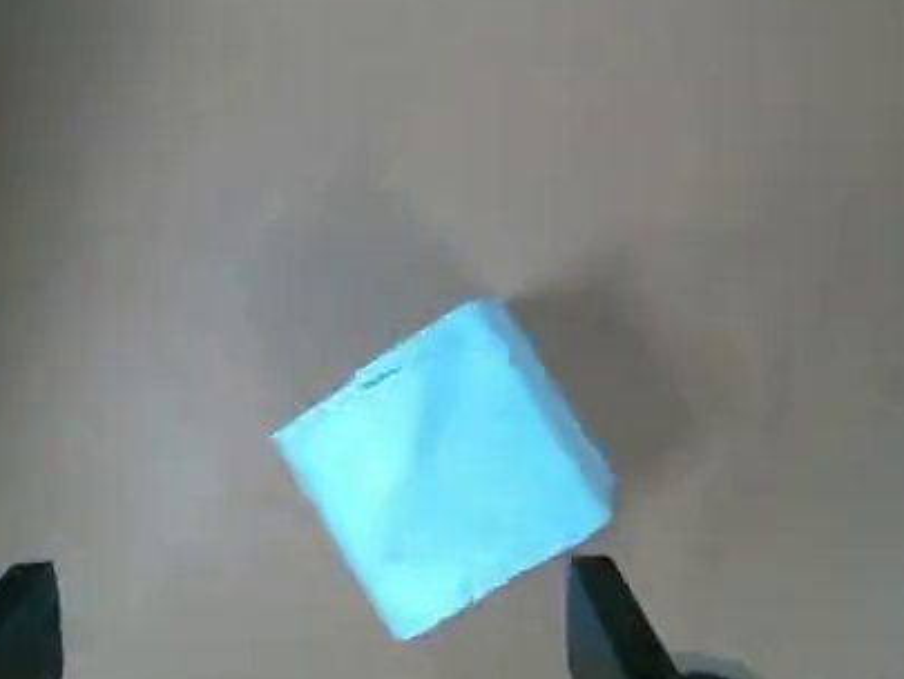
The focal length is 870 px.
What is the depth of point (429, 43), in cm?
27.0
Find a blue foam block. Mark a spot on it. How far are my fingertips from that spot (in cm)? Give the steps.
Where the fingertips would meet: pixel (321, 566), depth ≈ 15.6 cm
Blue foam block: pixel (449, 465), depth ≈ 20.5 cm
Ahead = object depth - fingertip depth = 20.5 - 15.6 = 4.9 cm
Right of the fingertips ≈ 2.8 cm
Down from the fingertips ≈ -0.7 cm
Distance = sqrt(ahead^2 + right^2 + down^2) = sqrt(4.9^2 + 2.8^2 + (-0.7)^2) = 5.7 cm
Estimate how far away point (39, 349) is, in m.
0.30
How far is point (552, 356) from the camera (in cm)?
25.8
